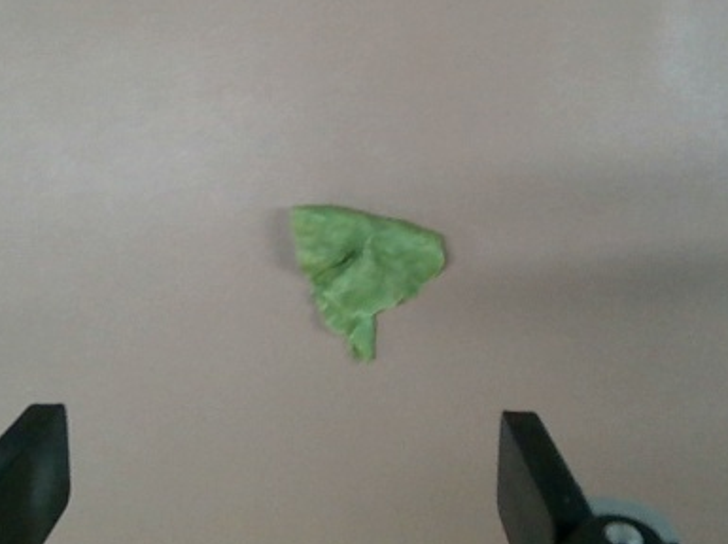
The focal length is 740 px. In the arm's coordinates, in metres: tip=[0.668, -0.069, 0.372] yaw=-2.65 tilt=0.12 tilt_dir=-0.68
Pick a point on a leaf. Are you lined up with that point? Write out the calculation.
Leaf: pixel (365, 261)
Spot straight below the gripper: (343, 270)
Gap right in the picture: about 0.017 m
Gap up in the picture: about 0.006 m
Picture right, in the arm's axes = (cos(yaw), sin(yaw)) = (cos(-2.65), sin(-2.65)) = (-0.882, -0.472)
Picture up, in the arm's axes = (-sin(yaw), cos(yaw)) = (0.472, -0.882)
Move = gap right * picture right + gap up * picture up = 0.017 * (-0.882, -0.472) + 0.006 * (0.472, -0.882) = (-0.012, -0.013) m
Target = tip + move = (0.668, -0.069) + (-0.012, -0.013) = (0.656, -0.082) m
Length of the move = sqrt((-0.012)^2 + (-0.013)^2) = 0.018 m
Lined up (within 0.02 m)? 0.018 < 0.02, so yes
